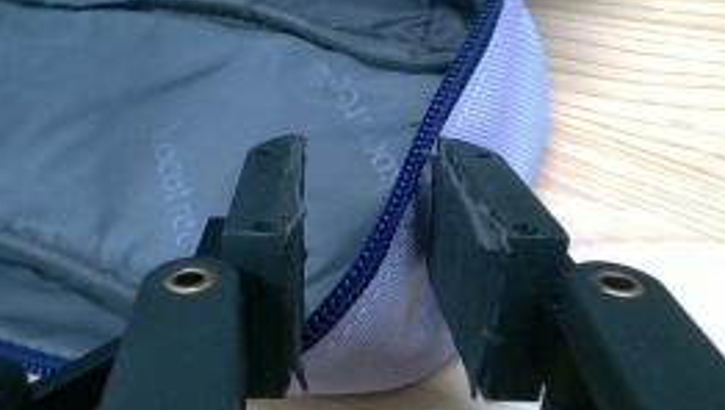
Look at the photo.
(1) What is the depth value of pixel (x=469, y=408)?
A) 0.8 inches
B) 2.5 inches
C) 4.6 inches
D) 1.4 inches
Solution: C
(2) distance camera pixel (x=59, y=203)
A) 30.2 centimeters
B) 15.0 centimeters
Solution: B
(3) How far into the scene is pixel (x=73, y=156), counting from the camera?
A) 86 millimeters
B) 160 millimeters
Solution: B
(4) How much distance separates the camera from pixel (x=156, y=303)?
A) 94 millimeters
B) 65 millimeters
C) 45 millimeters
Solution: B
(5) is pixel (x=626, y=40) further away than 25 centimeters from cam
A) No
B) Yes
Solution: A
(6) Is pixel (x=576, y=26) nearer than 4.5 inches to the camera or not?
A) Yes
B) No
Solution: B
